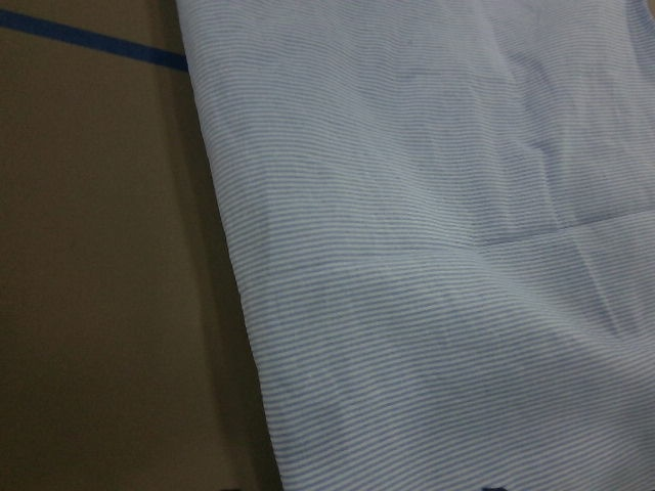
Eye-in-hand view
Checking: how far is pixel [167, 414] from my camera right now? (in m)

about 0.192 m

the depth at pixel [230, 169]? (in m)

about 0.208 m

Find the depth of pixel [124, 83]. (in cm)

about 22.8 cm

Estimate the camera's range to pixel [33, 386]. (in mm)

about 178 mm

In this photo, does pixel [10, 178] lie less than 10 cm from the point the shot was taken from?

no

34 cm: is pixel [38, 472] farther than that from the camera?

no

